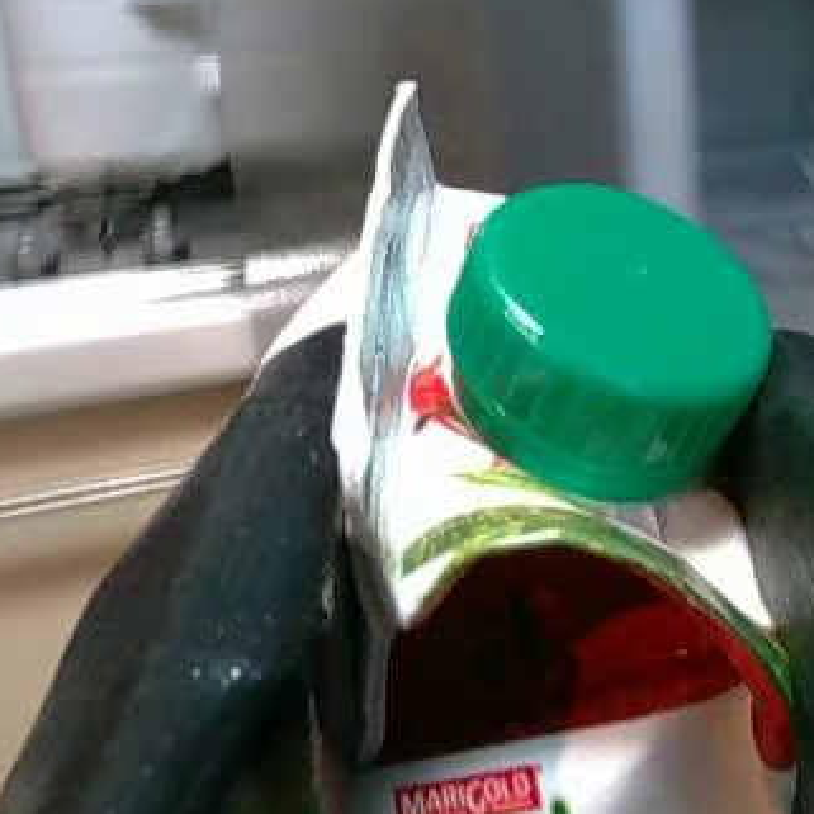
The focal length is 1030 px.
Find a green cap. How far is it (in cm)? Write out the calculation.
Position in the image: (607, 325)
Edge pixels: (463, 274), (740, 412)
Span in the image = √((740 − 463)² + (412 − 274)²) = 309 px
Physical span ≈ 2.4 cm
Distance from the camera = focal length × physical span ÷ span in the image = 1030 × 2.4 ÷ 309 = 8.0 cm
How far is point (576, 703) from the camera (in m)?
0.082
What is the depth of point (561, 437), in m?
0.077
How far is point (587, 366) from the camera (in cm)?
7.4
